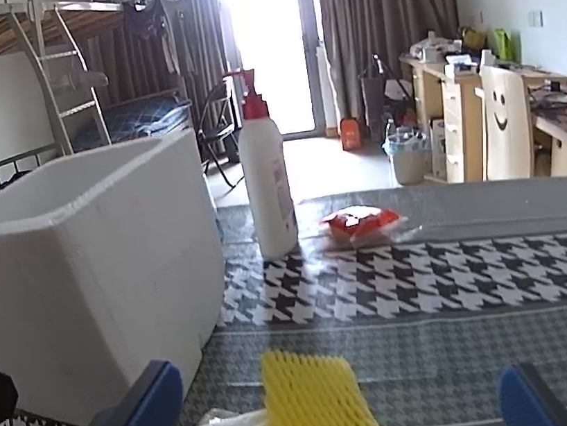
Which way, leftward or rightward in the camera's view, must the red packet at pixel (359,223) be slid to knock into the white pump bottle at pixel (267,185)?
Leftward.
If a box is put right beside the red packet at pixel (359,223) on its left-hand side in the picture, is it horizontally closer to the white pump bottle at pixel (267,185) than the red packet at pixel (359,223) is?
Yes.
